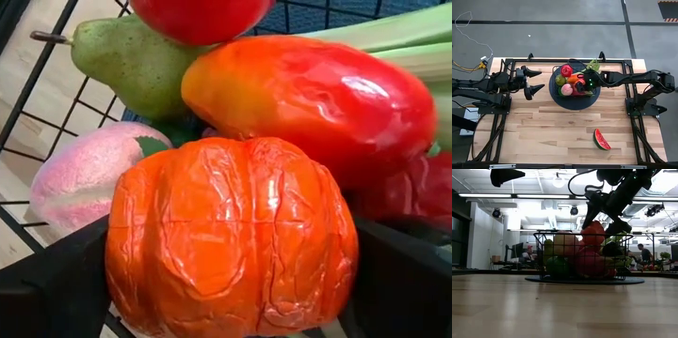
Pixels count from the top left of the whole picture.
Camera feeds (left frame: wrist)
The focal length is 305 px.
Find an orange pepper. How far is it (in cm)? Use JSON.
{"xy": [230, 234], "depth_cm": 7.2}
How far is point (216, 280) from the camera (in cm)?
6.9
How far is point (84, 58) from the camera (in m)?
0.18
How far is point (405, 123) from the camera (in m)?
0.10
